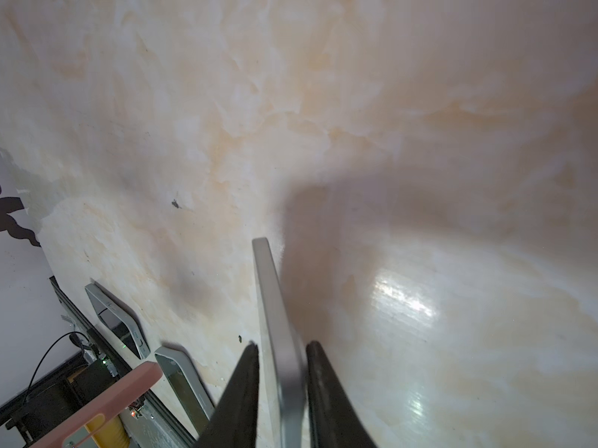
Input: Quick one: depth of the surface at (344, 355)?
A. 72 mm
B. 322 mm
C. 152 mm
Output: C. 152 mm
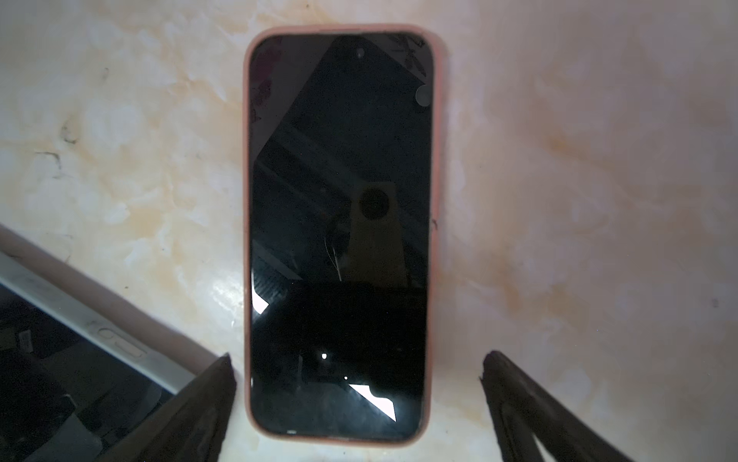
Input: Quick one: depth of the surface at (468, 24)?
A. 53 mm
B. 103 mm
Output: B. 103 mm
